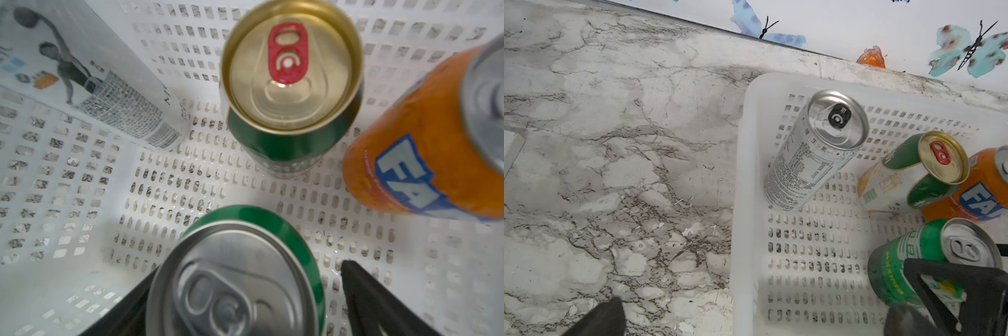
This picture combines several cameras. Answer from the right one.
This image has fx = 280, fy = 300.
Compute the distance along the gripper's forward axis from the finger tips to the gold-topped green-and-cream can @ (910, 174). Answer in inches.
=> Roughly 7.0 inches
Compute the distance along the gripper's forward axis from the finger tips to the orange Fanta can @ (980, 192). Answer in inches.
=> Roughly 7.0 inches
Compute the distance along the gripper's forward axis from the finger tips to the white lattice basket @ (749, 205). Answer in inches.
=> Roughly 4.8 inches
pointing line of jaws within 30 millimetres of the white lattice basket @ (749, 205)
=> No
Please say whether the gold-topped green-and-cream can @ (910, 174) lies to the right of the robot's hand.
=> Yes
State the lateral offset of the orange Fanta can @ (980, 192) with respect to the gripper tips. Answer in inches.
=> Right by 9.1 inches
